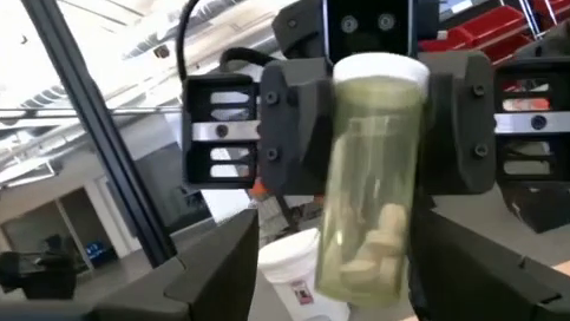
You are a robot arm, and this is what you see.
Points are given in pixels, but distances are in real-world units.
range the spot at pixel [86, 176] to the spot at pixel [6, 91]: 1.25 m
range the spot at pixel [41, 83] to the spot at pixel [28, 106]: 0.35 m
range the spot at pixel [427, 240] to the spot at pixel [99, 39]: 4.31 m
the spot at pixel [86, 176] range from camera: 4.66 m
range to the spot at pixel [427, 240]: 0.09 m
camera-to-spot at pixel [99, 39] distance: 3.78 m
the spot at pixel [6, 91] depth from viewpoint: 3.88 m
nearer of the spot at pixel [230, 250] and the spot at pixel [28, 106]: The spot at pixel [230, 250]
